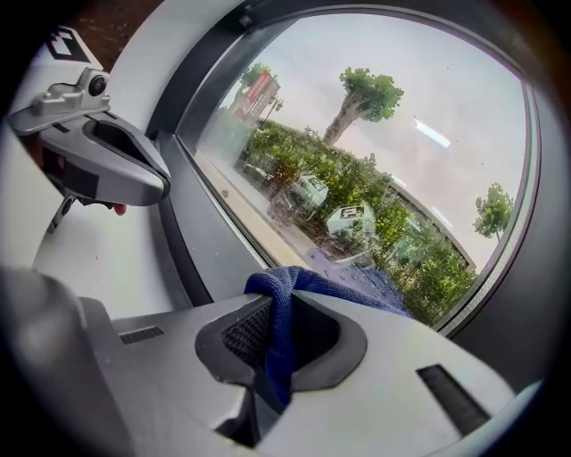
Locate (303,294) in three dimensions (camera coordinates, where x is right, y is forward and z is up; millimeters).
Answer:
(14, 94, -53)

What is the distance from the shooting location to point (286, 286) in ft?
0.316

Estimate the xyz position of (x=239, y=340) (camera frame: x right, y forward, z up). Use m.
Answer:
(-0.024, 0.056, -0.062)

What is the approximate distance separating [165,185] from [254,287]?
22.1cm

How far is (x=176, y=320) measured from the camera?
0.042m

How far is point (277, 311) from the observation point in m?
0.086

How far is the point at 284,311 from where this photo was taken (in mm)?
87

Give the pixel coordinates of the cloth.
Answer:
[311, 282]

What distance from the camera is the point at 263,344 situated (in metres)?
0.078

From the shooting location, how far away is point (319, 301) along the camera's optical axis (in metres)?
0.079

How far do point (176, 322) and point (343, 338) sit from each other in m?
0.074

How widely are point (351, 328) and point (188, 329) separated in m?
0.072

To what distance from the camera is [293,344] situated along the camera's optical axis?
8.4 cm

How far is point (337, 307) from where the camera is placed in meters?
0.070
